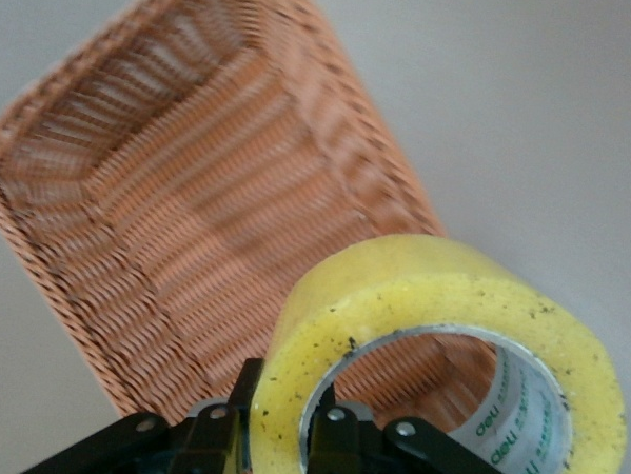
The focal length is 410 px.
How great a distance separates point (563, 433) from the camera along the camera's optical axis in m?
0.11

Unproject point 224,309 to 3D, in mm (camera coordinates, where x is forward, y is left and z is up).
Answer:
(315, 70, -56)

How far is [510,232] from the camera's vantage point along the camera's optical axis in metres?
0.28

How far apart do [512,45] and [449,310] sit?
23.4 centimetres

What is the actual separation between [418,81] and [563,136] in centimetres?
10.2

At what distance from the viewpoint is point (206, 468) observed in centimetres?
8.9

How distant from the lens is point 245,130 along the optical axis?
29.4cm

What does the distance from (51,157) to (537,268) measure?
0.35 m

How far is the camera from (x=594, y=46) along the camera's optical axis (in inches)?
10.28

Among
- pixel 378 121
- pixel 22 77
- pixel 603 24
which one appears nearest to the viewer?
pixel 378 121

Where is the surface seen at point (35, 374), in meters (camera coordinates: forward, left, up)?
(0.358, 0.250, -0.123)

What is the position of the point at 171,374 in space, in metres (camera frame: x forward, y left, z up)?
(0.309, 0.111, -0.105)

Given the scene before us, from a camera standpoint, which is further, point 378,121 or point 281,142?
point 281,142

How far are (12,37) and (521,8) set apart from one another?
37.0 cm

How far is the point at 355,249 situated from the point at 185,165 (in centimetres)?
20.5

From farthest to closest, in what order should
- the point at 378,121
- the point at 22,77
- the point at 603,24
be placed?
1. the point at 22,77
2. the point at 603,24
3. the point at 378,121

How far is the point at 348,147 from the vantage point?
255 millimetres

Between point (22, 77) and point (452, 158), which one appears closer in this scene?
point (452, 158)

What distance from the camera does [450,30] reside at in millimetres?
271

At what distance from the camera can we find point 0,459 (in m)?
0.38

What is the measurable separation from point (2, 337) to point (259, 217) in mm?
265

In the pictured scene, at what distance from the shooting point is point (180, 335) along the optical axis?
324 millimetres

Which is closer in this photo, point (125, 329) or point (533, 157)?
point (533, 157)
